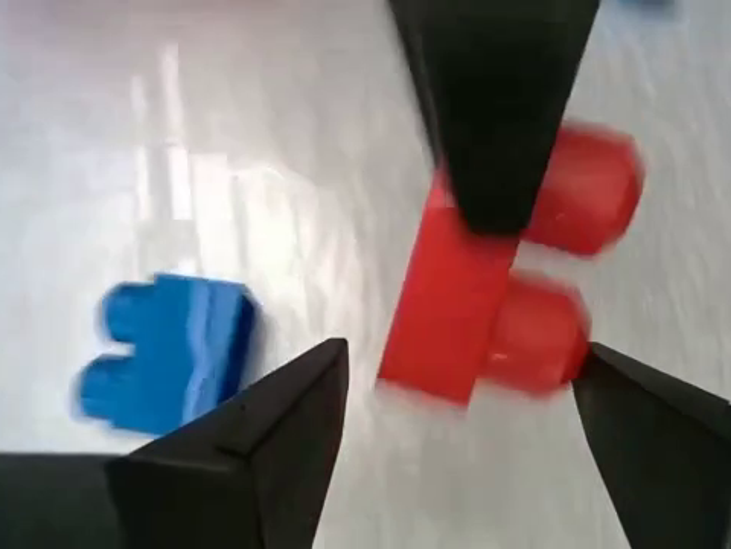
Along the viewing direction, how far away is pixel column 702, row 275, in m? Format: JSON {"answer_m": 0.241}
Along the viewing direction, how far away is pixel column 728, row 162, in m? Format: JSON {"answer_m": 0.264}
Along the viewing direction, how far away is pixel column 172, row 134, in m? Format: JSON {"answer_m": 0.262}
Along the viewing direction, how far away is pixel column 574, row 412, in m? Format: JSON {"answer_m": 0.217}
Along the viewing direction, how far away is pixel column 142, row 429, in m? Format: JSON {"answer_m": 0.182}
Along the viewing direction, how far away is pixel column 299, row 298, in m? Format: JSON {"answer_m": 0.234}
